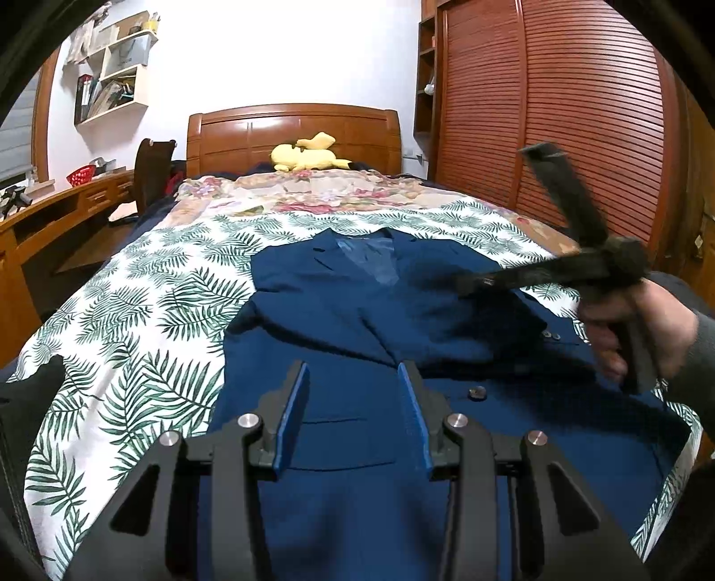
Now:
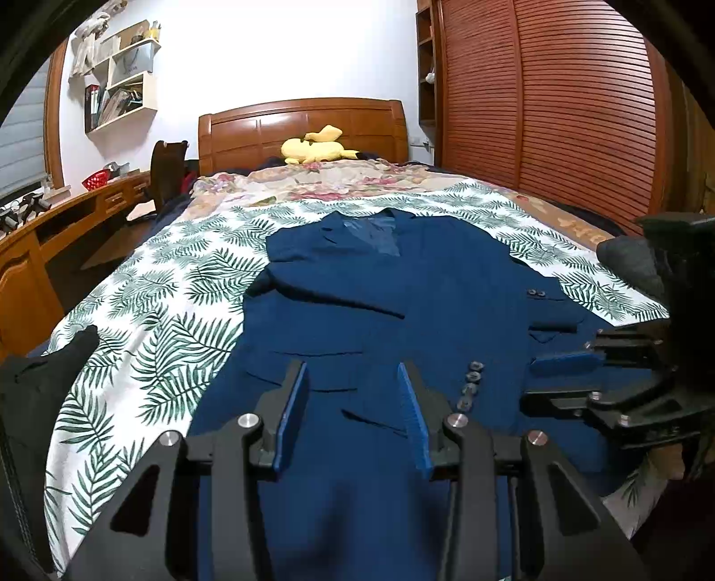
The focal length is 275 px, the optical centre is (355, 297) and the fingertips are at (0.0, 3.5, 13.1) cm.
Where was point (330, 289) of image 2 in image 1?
[319, 331]
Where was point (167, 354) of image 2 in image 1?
[137, 405]
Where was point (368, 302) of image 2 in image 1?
[361, 349]
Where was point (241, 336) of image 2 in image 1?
[222, 388]
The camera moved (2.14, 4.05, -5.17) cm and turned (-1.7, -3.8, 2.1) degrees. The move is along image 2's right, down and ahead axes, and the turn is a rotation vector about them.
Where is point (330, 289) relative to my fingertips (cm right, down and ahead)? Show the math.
In image 1: (319, 331)
Lens distortion: small
Corrected for the turn = (319, 331) rotated by (1.7, 3.8, -2.1) degrees = (339, 324)
Disparity in y = 324 - 289 = 35 px
Pixels from centre = 324 - 297 = 27 px
Depth = (focal length * move down - pixels from centre * move ahead) / disparity = (275 * 4.05 - 27 * (-5.17)) / 35 = (1113.75 - (-139.59)) / 35 = 1253.34 / 35 = 35.8 cm
Right of the camera = (x - centre x) * depth / focal length = (330 - 355) * 35.8 / 275 = -3.3 cm
Down from the camera = (y - centre y) * depth / focal length = (289 - 297) * 35.8 / 275 = -1.0 cm
Offset = (right, down, depth) - fingertips = (-3.3, -1.0, 35.8) - (0.0, 3.5, 13.1) = (-3.3, -4.5, 22.7) cm
Between the fingers? no
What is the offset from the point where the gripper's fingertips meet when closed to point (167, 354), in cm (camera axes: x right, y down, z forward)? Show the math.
In image 1: (137, 405)
Lens distortion: too large to triangulate
Depth by eye: about 26.0 cm
Right of the camera: about -21.9 cm
Down from the camera: about 6.7 cm
Offset = (right, down, depth) - fingertips = (-21.9, 6.7, 26.0) - (0.0, 3.5, 13.1) = (-21.9, 3.2, 12.9) cm
Between the fingers? no
